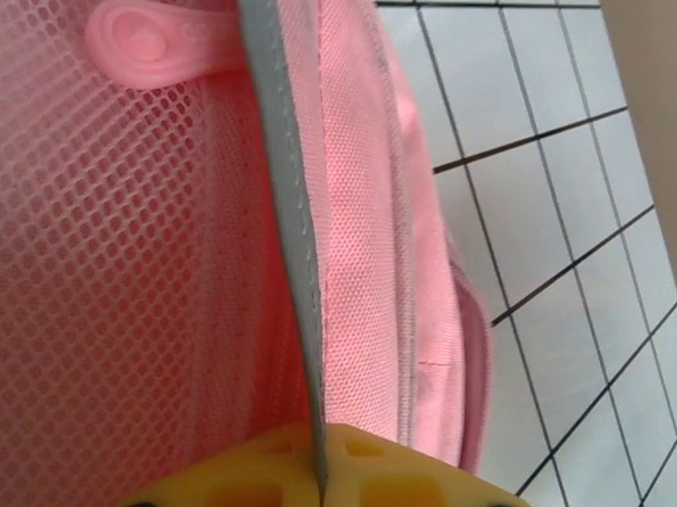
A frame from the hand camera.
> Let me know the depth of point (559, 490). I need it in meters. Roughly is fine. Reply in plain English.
It's roughly 0.35 m from the lens.
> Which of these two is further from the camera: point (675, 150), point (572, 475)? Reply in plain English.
My answer is point (675, 150).
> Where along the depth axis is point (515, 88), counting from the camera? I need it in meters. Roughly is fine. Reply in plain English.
Estimated at 0.39 m.
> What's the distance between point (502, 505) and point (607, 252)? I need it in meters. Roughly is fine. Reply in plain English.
Roughly 0.44 m in a straight line.
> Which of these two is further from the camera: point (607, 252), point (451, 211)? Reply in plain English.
Point (607, 252) lies farther out.
